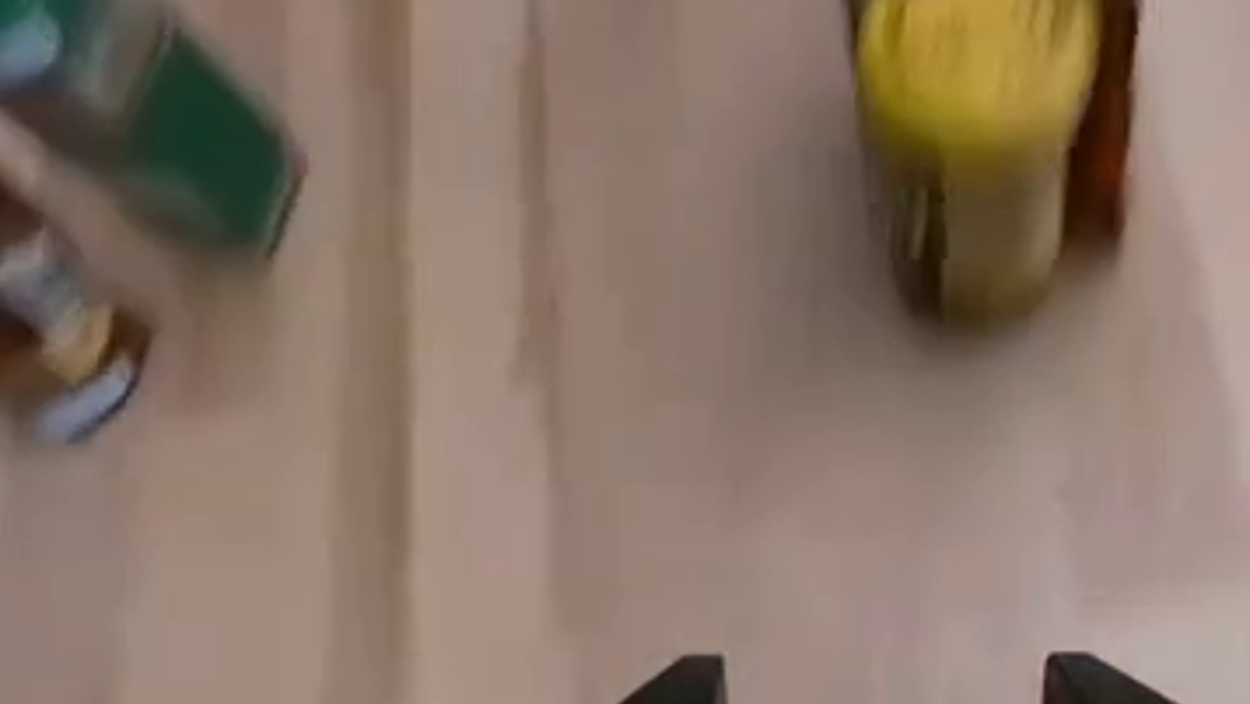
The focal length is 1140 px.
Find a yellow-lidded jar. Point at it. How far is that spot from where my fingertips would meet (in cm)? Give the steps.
Where the fingertips would meet: pixel (885, 695), depth ≈ 10.9 cm
Yellow-lidded jar: pixel (975, 36), depth ≈ 22.3 cm
Forward = object depth - fingertip depth = 22.3 - 10.9 = 11.4 cm
Right of the fingertips ≈ 2.9 cm
Down from the fingertips ≈ -11.0 cm
Distance = sqrt(forward^2 + right^2 + down^2) = sqrt(11.4^2 + 2.9^2 + (-11.0)^2) = 16.1 cm
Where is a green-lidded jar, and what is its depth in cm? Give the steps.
Position in the image: (82, 54)
Edge pixels: (58, 153), (168, 8)
Apparent size = sqrt((168 - 58)^2 + (153 - 8)^2) = 182 px
True size ≈ 5.0 cm
Distance from the camera = focal length * true size / apparent size = 1140 * 5.0 / 182 = 31.3 cm
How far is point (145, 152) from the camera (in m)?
0.311
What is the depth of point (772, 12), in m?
0.361
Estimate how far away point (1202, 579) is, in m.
0.292
